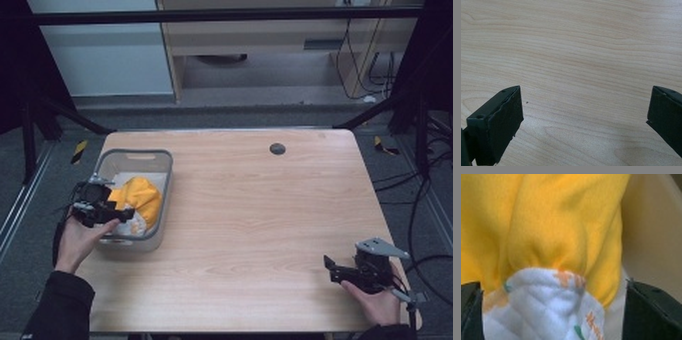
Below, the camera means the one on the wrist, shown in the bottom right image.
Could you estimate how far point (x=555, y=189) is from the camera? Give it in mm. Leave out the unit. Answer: 113
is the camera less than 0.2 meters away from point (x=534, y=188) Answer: yes
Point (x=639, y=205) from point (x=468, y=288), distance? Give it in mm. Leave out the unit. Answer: 115
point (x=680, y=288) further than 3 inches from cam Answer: yes
